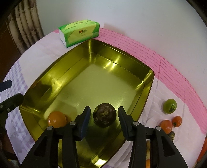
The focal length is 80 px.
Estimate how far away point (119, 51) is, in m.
0.165
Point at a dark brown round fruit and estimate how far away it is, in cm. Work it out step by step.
Position in the image: (104, 115)
Opposite edges: (95, 106), (112, 123)
Size in pixels = sqrt((112 - 95)^2 + (123 - 106)^2) = 24 px
True size ≈ 3.8 cm
Distance = focal length * true size / size in pixels = 80 * 3.8 / 24 = 12.7 cm
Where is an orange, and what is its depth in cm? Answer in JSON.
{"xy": [57, 119], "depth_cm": 10.3}
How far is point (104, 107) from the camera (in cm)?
12.6
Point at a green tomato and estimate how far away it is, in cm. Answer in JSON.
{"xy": [169, 106], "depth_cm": 13.3}
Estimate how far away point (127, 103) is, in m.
0.158
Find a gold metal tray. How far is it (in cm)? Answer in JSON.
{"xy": [149, 76], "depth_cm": 15.4}
